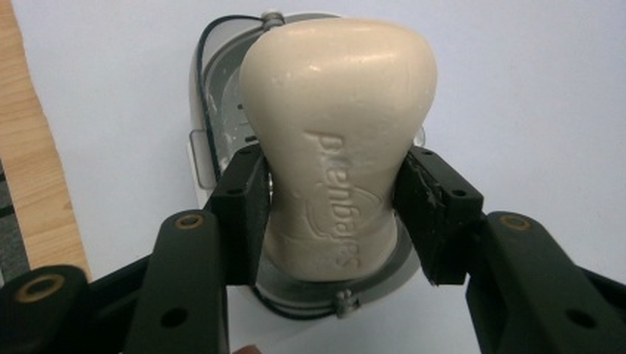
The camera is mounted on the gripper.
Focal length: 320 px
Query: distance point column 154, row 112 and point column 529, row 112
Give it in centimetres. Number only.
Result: 21.6
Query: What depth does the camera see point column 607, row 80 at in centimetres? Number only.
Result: 19.3
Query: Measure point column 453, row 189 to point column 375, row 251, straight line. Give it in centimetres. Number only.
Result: 3.4
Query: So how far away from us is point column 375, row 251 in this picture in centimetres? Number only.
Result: 10.2
